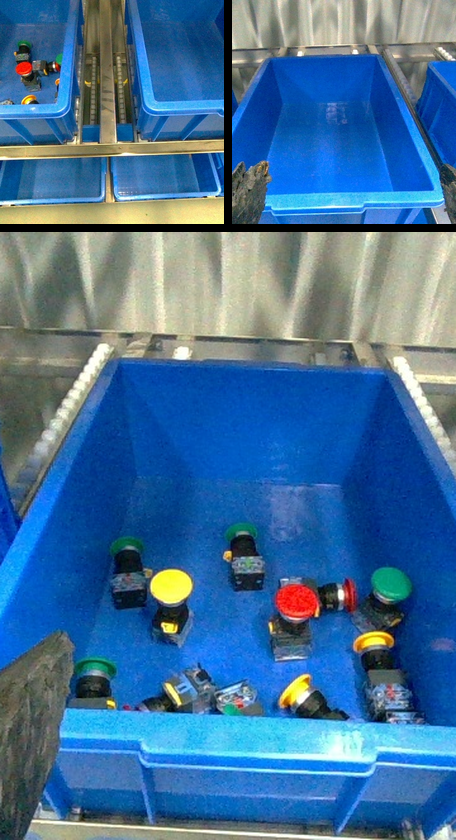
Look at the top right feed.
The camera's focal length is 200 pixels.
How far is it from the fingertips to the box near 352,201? 179 millimetres
